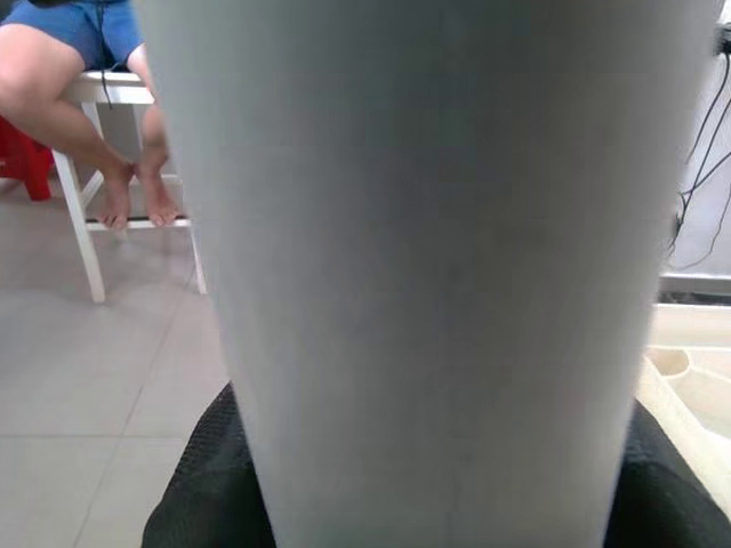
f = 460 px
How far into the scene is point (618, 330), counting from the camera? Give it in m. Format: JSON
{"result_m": 0.054}
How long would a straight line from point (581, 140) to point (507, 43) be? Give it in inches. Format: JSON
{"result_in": 0.5}
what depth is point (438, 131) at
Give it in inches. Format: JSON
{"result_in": 1.8}
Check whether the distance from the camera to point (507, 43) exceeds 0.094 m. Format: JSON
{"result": false}
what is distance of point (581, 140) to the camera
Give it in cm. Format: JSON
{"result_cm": 4.4}
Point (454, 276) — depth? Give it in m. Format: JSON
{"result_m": 0.049}
